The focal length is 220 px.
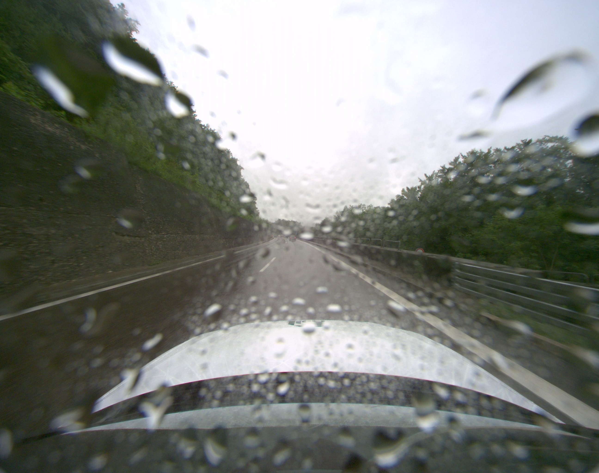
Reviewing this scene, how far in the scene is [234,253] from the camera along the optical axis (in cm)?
1940

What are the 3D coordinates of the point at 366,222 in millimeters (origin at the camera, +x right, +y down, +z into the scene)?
(13271, -2657, 47337)

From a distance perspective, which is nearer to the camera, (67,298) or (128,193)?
(67,298)

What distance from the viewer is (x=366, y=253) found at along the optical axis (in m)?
13.2

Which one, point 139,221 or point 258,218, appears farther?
point 258,218

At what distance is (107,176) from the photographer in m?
9.66

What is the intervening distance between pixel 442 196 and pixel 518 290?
23.1 meters

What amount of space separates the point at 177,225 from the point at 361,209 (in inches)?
1931

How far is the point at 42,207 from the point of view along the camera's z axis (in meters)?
6.80

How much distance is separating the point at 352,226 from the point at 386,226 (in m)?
23.9

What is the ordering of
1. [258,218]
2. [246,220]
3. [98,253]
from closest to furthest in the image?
[98,253], [246,220], [258,218]

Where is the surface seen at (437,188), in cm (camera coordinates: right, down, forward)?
(1334, -466, 2243)

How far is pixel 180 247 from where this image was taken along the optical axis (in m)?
13.9

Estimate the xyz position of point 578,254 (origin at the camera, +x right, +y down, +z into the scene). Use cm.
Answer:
(1937, 132, 1582)

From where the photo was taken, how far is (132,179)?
37.0 feet

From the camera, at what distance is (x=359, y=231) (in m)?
44.6

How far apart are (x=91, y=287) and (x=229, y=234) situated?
59.4 feet

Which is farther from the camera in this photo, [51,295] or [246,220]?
[246,220]

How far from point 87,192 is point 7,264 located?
3.74 m

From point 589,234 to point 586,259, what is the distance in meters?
1.76

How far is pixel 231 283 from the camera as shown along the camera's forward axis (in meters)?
7.15

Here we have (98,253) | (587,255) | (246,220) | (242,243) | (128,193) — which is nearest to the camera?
(98,253)

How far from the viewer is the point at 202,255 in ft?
51.3
